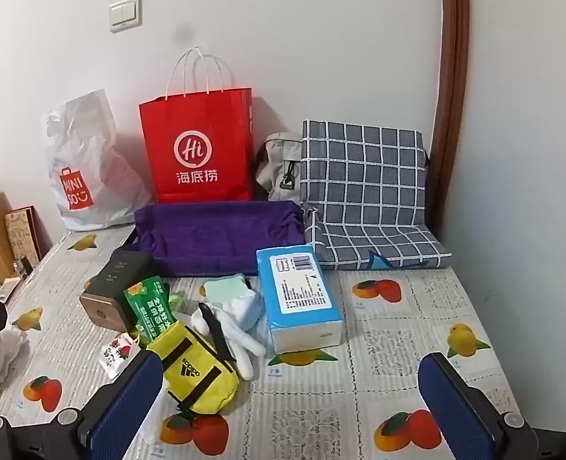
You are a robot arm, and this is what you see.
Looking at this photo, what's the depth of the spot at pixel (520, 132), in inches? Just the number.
16.8

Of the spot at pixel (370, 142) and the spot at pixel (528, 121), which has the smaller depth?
spot at pixel (528, 121)

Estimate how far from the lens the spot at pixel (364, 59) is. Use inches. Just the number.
24.9

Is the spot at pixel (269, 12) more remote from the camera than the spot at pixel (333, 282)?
yep

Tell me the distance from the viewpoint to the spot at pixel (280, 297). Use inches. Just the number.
14.8

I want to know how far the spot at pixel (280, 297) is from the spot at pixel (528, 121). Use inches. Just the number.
21.7

